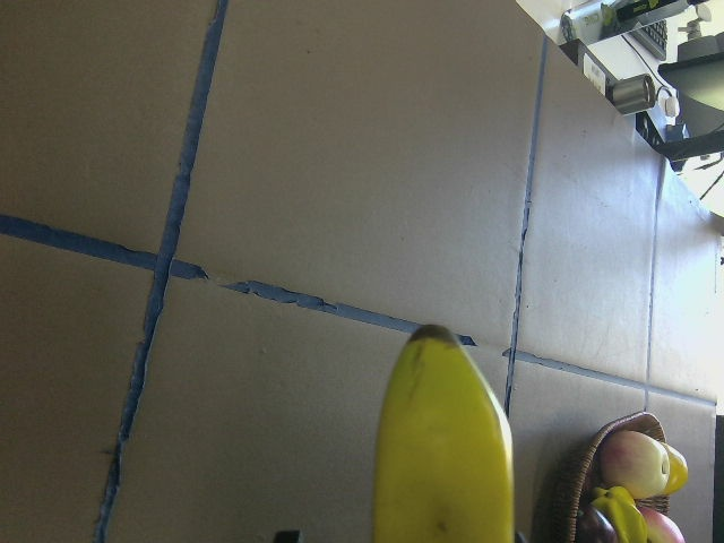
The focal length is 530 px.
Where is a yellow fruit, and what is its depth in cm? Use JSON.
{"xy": [444, 470], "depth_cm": 12.4}
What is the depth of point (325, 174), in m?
0.41
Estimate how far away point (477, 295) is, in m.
0.54
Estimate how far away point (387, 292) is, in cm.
44.9
